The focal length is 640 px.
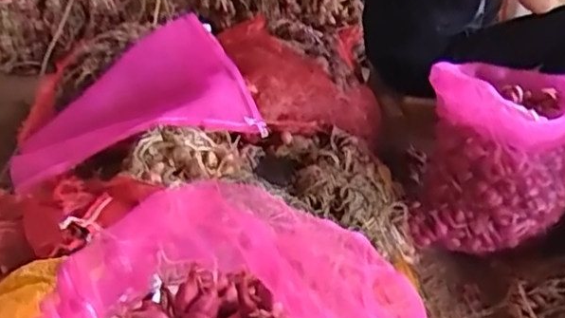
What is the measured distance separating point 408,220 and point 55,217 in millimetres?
699

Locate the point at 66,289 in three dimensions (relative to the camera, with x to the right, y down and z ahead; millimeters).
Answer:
(-189, 114, 566)

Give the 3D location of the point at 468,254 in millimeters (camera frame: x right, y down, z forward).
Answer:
(394, 202, 1341)

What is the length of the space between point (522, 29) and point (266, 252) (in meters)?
1.125

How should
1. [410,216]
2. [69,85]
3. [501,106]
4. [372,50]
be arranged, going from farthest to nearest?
[372,50], [69,85], [410,216], [501,106]

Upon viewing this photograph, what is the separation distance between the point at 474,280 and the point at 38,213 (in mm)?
870

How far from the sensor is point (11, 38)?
190.7 centimetres

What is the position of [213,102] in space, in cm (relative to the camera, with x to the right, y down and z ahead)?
(-14.8, -12.2, 138.1)

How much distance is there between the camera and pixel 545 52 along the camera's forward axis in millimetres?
1457

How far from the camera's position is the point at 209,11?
6.604 feet

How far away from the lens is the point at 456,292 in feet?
4.154

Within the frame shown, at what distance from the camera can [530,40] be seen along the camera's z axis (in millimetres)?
1470

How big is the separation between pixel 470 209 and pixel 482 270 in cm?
14.2

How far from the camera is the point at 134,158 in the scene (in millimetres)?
1196

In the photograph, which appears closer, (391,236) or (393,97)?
(391,236)

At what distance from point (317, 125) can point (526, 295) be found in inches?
23.01

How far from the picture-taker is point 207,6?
1992 mm

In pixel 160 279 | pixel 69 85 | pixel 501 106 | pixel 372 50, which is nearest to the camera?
pixel 160 279

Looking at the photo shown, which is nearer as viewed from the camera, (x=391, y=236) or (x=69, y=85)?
(x=391, y=236)

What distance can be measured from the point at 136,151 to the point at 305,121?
1.437ft

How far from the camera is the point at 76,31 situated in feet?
6.481

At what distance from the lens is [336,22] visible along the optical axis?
2089 millimetres

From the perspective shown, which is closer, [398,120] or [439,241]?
[439,241]
